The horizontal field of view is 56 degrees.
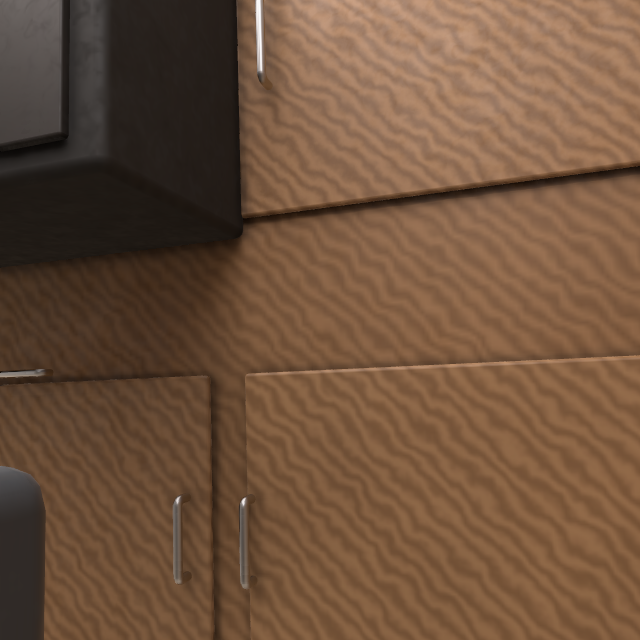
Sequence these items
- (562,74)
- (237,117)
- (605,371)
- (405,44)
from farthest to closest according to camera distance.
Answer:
(237,117) > (405,44) > (562,74) > (605,371)

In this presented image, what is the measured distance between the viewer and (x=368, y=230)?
1.172 metres

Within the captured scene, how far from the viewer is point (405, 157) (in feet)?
3.746

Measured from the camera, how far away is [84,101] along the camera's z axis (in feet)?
2.790

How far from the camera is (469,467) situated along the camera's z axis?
1.052 meters

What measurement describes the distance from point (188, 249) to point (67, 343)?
365 mm

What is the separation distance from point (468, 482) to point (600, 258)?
0.449m

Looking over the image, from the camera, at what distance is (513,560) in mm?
1016

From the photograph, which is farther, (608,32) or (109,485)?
(109,485)

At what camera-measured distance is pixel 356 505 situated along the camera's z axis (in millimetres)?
1108

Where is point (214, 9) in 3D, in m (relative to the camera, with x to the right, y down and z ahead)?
(-0.209, -0.616, 1.194)

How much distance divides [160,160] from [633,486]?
0.925 m

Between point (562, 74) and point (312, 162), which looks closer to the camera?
point (562, 74)

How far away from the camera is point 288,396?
117.0cm

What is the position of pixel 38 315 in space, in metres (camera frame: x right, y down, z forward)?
(-0.657, -0.010, 1.404)

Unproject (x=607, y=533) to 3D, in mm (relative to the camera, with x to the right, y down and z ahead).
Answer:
(466, 346, 976)

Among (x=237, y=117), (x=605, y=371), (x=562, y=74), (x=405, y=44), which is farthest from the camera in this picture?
(x=237, y=117)

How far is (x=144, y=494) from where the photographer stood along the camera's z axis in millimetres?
1248

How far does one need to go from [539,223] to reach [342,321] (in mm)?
401

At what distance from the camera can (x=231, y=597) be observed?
3.899ft

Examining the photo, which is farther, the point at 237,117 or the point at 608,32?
the point at 237,117

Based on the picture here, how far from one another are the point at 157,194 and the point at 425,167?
493mm

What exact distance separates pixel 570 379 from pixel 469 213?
34.6cm
